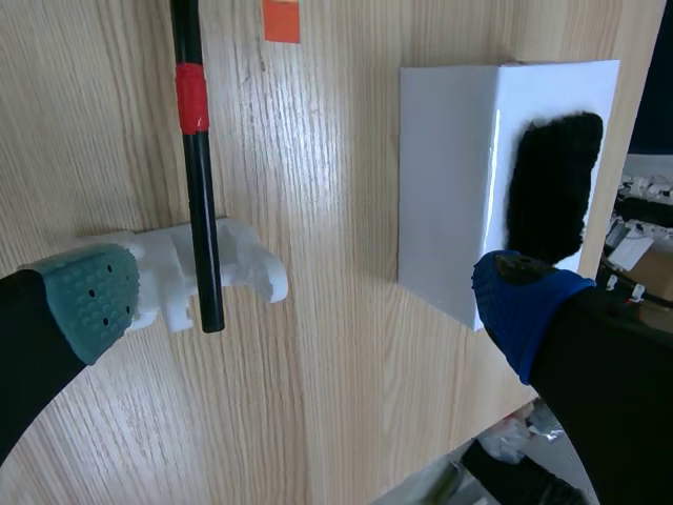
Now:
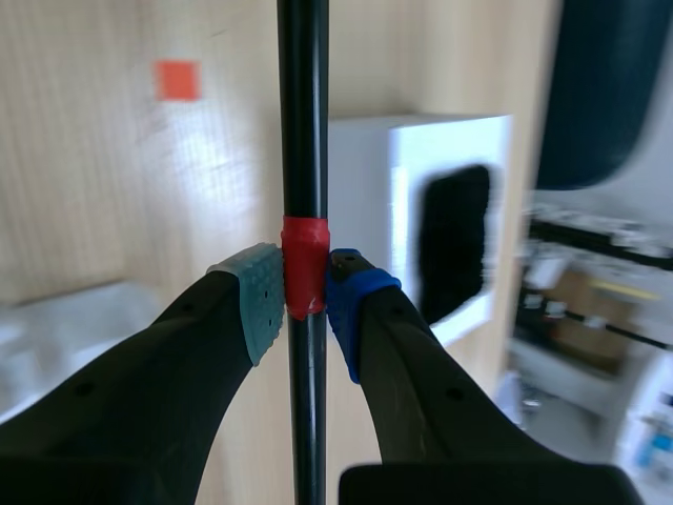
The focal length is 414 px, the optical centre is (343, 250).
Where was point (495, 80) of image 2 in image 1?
[606, 25]
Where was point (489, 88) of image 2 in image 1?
[598, 35]
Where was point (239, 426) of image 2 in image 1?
[319, 369]
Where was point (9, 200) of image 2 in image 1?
[131, 135]
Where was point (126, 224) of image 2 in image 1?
[228, 164]
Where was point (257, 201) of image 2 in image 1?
[348, 148]
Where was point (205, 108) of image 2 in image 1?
[304, 51]
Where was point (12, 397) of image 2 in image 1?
[133, 313]
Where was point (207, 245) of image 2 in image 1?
[300, 189]
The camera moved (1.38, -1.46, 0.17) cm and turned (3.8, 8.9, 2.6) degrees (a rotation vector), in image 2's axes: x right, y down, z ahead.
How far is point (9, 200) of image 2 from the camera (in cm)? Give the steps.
Same point in image 1: (131, 135)
Lens distortion: small
Corrected for the turn = (131, 135) rotated by (-3.8, -8.9, -2.6) degrees = (41, 166)
Disparity in y = 166 - 200 = -34 px
Pixels from centre = 166 - 250 = -84 px
Depth = (focal length * move down - pixels from centre * move ahead) / disparity = (414 * (-1.46) - (-84) * 0.17) / (-34) = (-604.44 - (-14.28)) / (-34) = -590.16 / (-34) = 17.4 cm
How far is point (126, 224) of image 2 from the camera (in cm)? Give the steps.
Same point in image 1: (228, 164)
Lens distortion: small
Corrected for the turn = (228, 164) rotated by (-3.8, -8.9, -2.6) degrees = (153, 195)
Disparity in y = 195 - 224 = -29 px
Pixels from centre = 195 - 250 = -55 px
Depth = (focal length * move down - pixels from centre * move ahead) / disparity = (414 * (-1.46) - (-55) * 0.17) / (-29) = (-604.44 - (-9.35)) / (-29) = -595.09 / (-29) = 20.5 cm
